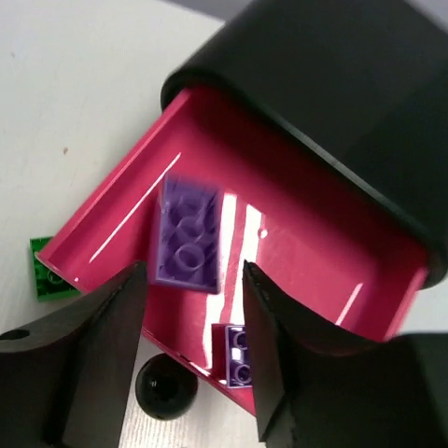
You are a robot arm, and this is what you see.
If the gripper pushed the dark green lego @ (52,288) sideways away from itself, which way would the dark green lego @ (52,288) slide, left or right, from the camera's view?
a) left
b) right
a) left
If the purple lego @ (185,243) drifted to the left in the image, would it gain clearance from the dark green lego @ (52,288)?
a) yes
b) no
b) no
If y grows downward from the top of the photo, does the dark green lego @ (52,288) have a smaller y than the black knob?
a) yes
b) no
a) yes
